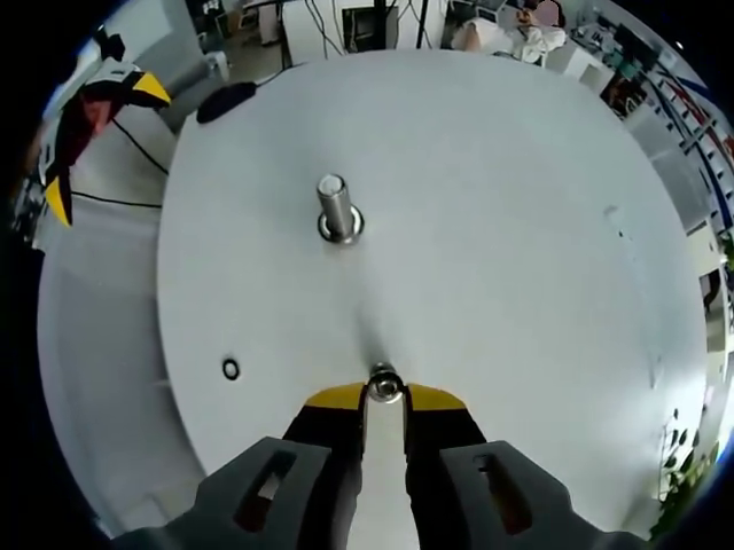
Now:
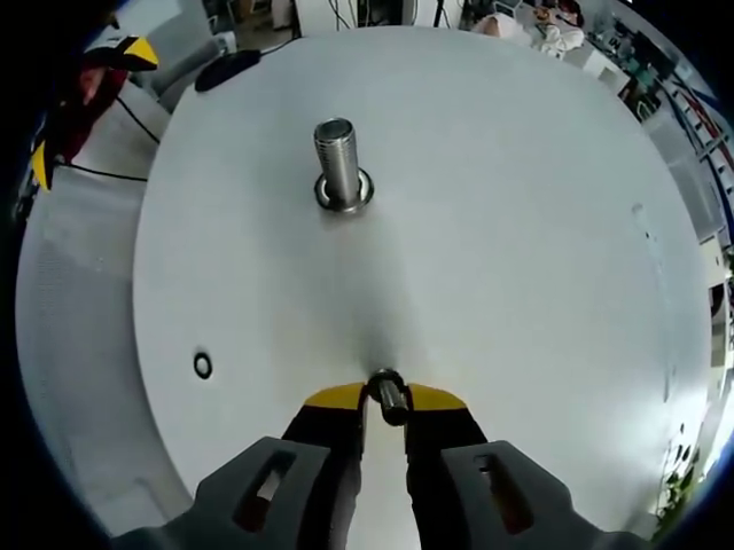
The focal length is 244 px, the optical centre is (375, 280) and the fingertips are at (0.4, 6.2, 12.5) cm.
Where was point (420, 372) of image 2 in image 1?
[418, 375]
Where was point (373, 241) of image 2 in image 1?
[367, 263]
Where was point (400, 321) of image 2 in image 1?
[392, 327]
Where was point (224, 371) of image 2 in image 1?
[251, 373]
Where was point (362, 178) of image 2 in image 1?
[355, 213]
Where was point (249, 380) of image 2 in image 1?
[272, 378]
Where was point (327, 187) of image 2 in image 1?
[327, 223]
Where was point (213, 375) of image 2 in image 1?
[241, 377]
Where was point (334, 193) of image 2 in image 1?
[333, 229]
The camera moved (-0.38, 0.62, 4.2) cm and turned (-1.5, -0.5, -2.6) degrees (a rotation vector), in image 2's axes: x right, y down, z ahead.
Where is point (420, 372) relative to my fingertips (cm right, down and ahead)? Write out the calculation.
In image 1: (418, 375)
Lens distortion: small
Without the rotation = (418, 375) rotated by (1.5, 0.5, 2.6) degrees = (416, 370)
Disparity in x = 416 - 420 = -4 px, too small to triangulate
Depth by eye ≈ 13.3 cm
Right of the camera ≈ 2.6 cm
Down from the camera ≈ 5.4 cm
From the fingertips = (right, down, depth) - fingertips = (2.6, 5.4, 13.3) - (0.4, 6.2, 12.5) = (2.2, -0.8, 0.8) cm
Between the fingers? maybe
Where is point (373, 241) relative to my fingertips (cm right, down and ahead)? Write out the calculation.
In image 1: (367, 263)
Lens distortion: too large to triangulate
Depth by eye ≈ 15.1 cm
Right of the camera = (x - centre x) * depth / focal length = (373 - 375) * 15.1 / 244 = -0.1 cm
Down from the camera = (y - centre y) * depth / focal length = (241 - 280) * 15.1 / 244 = -2.4 cm
From the fingertips = (right, down, depth) - fingertips = (-0.1, -2.4, 15.1) - (0.4, 6.2, 12.5) = (-0.5, -8.6, 2.6) cm
Between the fingers? no
